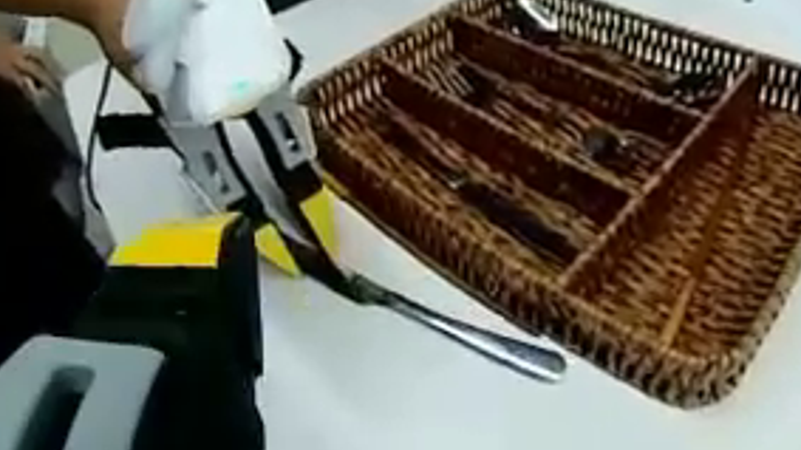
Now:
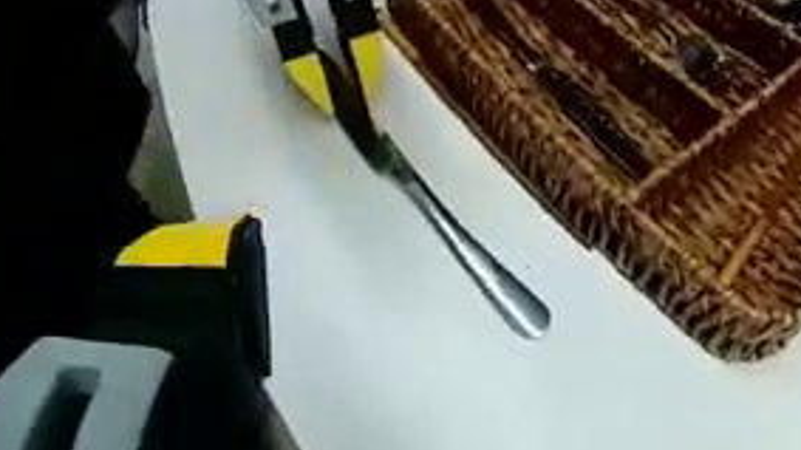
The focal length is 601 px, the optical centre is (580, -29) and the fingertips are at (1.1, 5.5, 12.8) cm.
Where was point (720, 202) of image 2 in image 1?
[649, 272]
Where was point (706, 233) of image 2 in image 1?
[641, 302]
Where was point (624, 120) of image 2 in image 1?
[546, 216]
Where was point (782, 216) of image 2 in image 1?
[709, 272]
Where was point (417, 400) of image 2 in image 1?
out of view
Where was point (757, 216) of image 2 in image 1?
[685, 277]
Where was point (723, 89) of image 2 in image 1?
[631, 169]
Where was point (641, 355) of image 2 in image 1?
[598, 420]
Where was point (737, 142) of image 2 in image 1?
[653, 216]
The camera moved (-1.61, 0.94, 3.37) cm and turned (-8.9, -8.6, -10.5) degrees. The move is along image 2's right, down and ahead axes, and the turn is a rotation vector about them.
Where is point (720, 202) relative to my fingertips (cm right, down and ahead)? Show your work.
Match in image 1: (649, 272)
Lens distortion: too large to triangulate
Estimated depth ≈ 30.4 cm
Right of the camera ≈ 7.6 cm
Down from the camera ≈ 12.6 cm
Offset = (right, down, depth) - fingertips = (7.6, 12.6, 30.4) - (1.1, 5.5, 12.8) = (6.5, 7.1, 17.6) cm
Between the fingers? no
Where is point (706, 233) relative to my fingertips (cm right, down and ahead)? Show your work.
Match in image 1: (641, 302)
Lens distortion: too large to triangulate
Estimated depth ≈ 28.6 cm
Right of the camera ≈ 6.5 cm
Down from the camera ≈ 13.6 cm
Offset = (right, down, depth) - fingertips = (6.5, 13.6, 28.6) - (1.1, 5.5, 12.8) = (5.4, 8.1, 15.8) cm
Between the fingers? no
